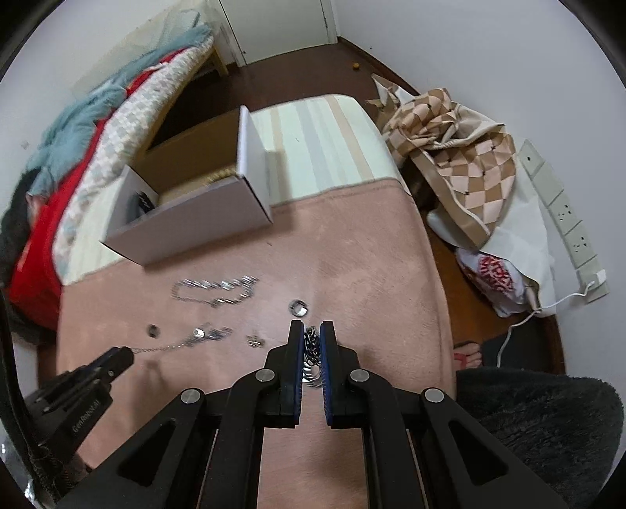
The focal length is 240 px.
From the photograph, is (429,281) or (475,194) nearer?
(429,281)

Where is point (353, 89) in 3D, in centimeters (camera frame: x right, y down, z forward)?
(22.7, -91.8, 110.6)

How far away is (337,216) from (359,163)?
0.232 ft

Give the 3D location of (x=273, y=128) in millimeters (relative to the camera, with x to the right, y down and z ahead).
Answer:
(-54, -178, 305)

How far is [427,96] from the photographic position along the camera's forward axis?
1.653 ft

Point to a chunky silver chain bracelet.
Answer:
[311, 352]

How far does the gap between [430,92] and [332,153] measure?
1.721ft

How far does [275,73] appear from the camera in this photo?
139.5 centimetres

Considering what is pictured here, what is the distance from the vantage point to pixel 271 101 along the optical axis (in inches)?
46.38

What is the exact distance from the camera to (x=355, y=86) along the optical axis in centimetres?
112.1

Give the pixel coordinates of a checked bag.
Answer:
[462,157]

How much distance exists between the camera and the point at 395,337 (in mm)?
170

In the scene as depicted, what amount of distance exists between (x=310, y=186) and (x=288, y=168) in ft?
0.134

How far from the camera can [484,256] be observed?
1.536ft

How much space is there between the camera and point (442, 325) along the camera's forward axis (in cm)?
17.5

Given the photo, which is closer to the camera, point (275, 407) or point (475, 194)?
point (275, 407)

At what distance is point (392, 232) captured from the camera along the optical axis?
207mm

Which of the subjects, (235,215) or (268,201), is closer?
(235,215)

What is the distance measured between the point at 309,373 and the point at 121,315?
244mm
